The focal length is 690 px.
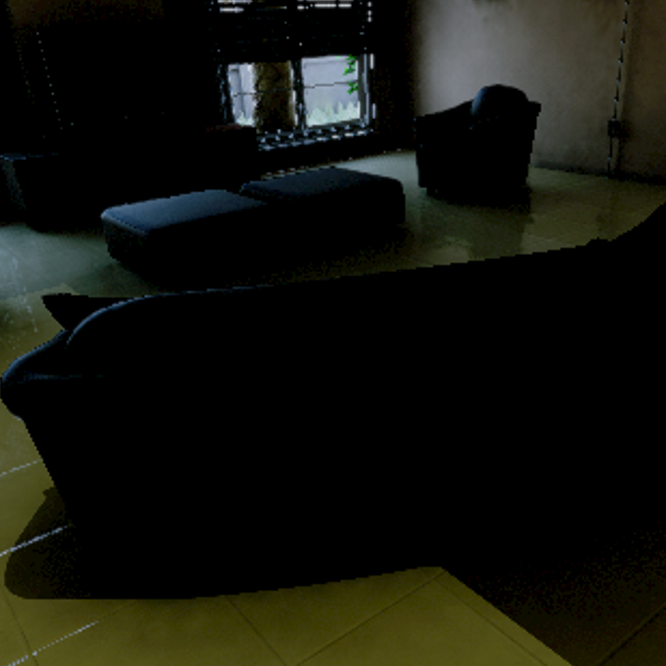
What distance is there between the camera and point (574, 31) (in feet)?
22.0

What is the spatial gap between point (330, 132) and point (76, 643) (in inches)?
284

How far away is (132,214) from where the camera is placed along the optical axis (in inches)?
190

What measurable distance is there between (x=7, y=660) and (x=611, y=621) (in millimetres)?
1618

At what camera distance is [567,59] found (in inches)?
269

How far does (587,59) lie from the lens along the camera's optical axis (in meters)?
6.65

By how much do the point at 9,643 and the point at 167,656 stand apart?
46 cm

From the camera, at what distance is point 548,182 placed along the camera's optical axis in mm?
6748

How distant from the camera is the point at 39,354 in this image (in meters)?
1.80

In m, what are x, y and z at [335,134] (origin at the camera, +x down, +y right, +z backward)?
(-2.26, 0.06, -8.36)

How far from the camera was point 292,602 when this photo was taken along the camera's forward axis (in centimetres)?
191

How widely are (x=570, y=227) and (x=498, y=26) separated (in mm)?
3174

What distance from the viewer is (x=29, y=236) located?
609 centimetres

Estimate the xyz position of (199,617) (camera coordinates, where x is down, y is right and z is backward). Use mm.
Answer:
(808, -371, -1893)

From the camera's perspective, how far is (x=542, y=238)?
5046 millimetres

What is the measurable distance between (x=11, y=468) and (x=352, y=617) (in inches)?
61.7

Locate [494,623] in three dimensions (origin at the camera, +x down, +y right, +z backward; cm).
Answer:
(79, 44, -177)

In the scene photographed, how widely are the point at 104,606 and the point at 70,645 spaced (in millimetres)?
147
